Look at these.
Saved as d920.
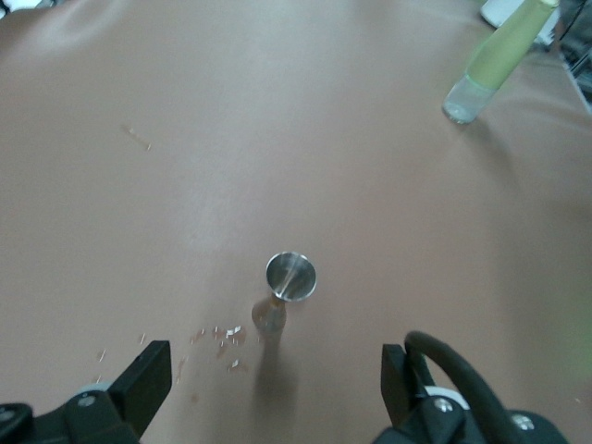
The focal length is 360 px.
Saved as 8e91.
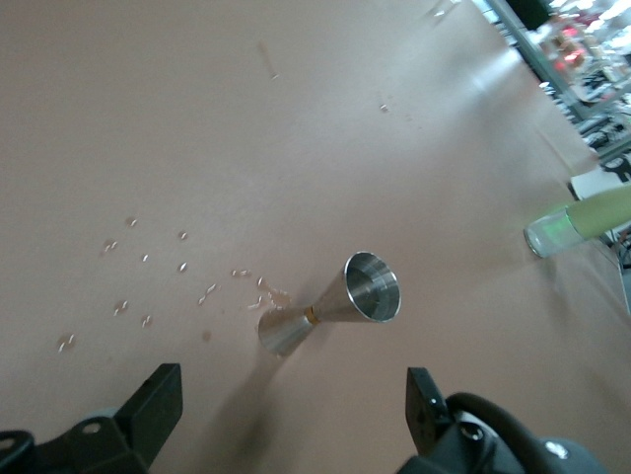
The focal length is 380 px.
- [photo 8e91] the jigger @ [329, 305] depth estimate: 27.1 centimetres
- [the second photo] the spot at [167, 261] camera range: 29.3 centimetres
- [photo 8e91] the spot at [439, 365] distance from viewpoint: 42.9 centimetres
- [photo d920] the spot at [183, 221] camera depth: 46.0 centimetres
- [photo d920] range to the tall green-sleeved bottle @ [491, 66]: 63.0 centimetres
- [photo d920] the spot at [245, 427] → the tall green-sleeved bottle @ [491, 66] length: 68.3 centimetres
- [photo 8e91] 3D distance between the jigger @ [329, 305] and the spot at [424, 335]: 21.0 centimetres
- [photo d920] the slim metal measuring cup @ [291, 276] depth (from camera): 34.1 centimetres
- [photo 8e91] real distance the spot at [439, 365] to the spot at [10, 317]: 39.0 centimetres
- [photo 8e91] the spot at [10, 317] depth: 22.1 centimetres
